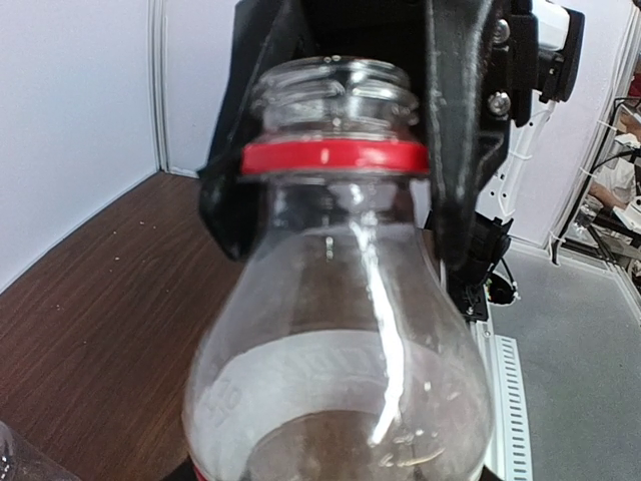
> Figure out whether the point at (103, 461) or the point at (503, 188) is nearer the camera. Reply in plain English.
The point at (103, 461).
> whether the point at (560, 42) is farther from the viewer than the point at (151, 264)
No.
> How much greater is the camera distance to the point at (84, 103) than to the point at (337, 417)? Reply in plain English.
Roughly 46.1 centimetres farther from the camera.
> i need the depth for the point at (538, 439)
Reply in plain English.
Its depth is about 32.5 centimetres.
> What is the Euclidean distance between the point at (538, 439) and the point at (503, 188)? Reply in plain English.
Estimated: 34.1 centimetres.
